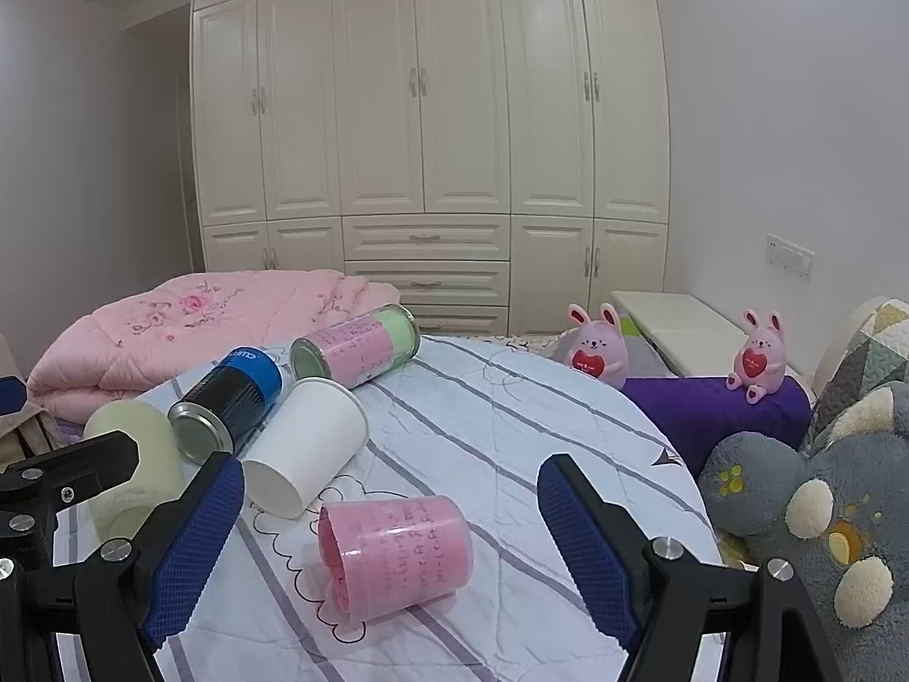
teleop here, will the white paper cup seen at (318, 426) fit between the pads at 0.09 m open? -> Yep
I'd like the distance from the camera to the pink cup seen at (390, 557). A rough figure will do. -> 0.19 m
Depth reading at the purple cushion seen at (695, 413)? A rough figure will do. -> 0.62 m
